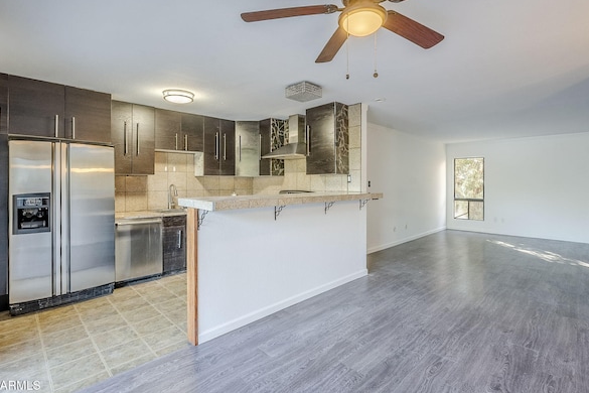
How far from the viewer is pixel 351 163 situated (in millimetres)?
4223

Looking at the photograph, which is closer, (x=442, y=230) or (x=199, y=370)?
(x=199, y=370)

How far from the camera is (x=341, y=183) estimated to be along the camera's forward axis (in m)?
4.36

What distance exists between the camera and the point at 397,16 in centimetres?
156

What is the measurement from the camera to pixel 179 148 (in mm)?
4497

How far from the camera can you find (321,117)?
420 cm

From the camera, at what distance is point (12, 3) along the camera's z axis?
5.76 ft

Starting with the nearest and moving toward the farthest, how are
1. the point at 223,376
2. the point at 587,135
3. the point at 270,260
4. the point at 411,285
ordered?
the point at 223,376, the point at 270,260, the point at 411,285, the point at 587,135

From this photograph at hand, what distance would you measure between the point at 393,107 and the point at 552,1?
2.60 metres

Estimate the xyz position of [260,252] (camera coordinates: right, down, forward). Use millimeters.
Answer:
(-350, 564, 2939)

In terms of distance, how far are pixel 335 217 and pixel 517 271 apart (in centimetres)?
314

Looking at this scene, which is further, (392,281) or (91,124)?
(392,281)

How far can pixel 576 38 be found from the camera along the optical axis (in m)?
2.31

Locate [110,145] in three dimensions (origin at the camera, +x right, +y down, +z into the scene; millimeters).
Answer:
(-2284, -633, 3523)

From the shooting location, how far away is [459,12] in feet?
6.34

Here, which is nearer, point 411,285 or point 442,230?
point 411,285

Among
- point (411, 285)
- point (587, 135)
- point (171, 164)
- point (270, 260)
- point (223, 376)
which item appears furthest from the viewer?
point (587, 135)

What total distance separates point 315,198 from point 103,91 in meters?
2.89

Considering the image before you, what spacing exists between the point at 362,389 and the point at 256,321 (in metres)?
1.22

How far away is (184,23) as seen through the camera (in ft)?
6.59

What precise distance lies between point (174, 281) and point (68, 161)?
1981 millimetres

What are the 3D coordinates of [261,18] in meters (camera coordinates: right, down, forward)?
(-0.18, -0.97, 1.54)

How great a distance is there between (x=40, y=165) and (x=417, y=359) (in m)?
4.09
